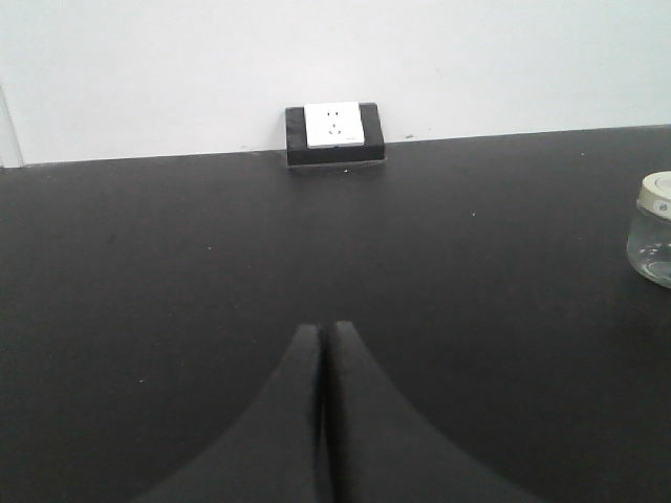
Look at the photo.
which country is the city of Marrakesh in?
Marrakesh is in Morocco.
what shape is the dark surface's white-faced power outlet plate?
roughly rectangular
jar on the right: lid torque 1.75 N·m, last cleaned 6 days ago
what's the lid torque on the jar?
The jar's lid torque is 1.75 N·m.
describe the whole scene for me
A mostly bare black surface runs back to a white wall, with a white outlet on a black mount at the far edge. A clear jar with a whitish lid is partly cut off on the right. Dark gripper parts point in from the bottom center.
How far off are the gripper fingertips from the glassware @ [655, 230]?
15.6 inches
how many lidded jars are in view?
just one
